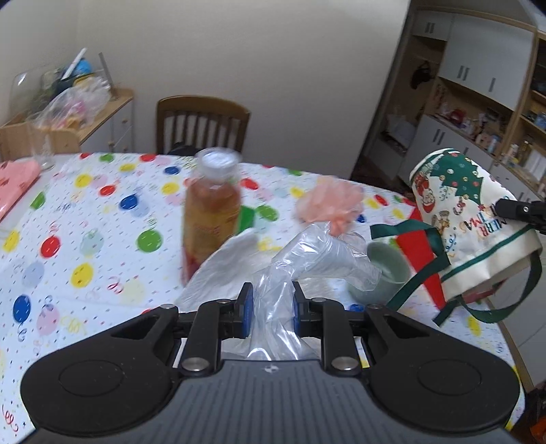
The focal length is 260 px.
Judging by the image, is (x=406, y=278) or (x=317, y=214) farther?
(x=317, y=214)

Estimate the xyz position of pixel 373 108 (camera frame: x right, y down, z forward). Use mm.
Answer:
(580, -675, 1248)

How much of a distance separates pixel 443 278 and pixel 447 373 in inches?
9.12

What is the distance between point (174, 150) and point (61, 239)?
88.6cm

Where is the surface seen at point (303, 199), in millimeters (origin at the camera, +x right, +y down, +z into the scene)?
(61, -53, 471)

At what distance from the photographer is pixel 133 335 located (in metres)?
0.073

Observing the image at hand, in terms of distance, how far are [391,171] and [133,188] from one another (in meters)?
2.861

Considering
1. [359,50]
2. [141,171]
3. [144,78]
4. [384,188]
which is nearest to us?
[141,171]

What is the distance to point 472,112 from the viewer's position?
70.06 inches

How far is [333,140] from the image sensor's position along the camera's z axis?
1.349 metres

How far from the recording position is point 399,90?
8.261 ft

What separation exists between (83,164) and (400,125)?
3.108 m

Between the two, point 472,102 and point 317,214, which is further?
point 472,102

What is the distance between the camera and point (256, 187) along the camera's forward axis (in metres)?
0.563

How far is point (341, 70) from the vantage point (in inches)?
42.60

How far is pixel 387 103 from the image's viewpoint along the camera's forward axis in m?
2.656

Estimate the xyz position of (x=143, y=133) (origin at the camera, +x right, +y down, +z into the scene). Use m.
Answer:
(-0.634, -0.469, 1.092)

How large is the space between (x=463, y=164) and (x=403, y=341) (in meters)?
0.262

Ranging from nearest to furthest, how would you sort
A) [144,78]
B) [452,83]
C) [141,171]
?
[141,171] → [144,78] → [452,83]

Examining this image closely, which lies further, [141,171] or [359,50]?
[359,50]

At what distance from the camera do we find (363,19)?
89.7 centimetres

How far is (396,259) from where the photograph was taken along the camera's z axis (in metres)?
0.379

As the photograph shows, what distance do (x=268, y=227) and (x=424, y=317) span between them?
331mm
